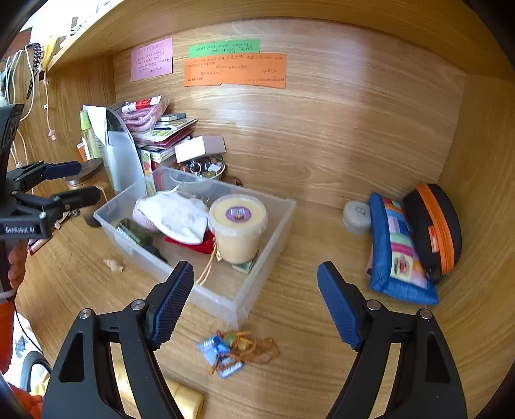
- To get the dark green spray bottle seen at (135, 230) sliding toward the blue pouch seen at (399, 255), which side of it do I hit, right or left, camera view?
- Left.
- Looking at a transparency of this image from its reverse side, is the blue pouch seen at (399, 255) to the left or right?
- Left.
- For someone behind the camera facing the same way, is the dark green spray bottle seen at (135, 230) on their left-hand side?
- Yes.
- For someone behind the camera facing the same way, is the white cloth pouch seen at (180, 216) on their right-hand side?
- No.
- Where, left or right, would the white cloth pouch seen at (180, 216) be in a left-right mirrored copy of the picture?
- Right.
